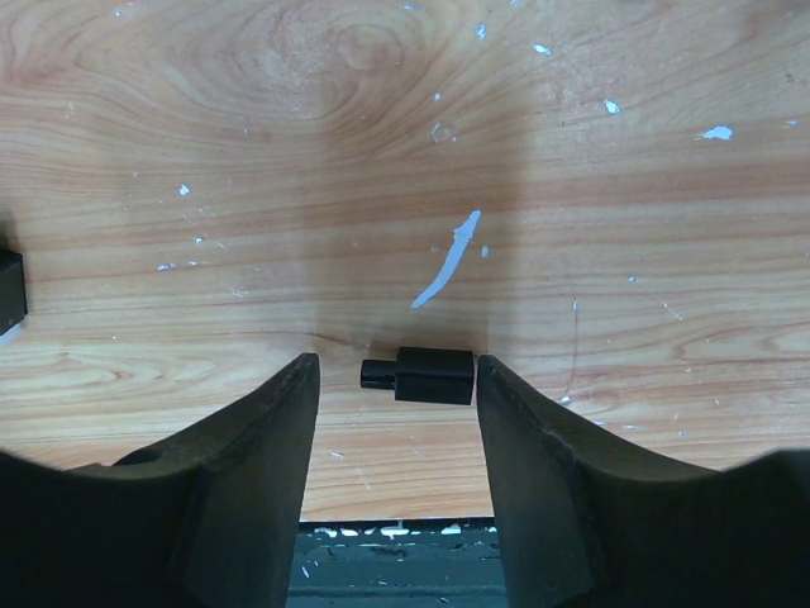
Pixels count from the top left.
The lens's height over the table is 12.3 cm.
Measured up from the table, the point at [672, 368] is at 0.0 cm.
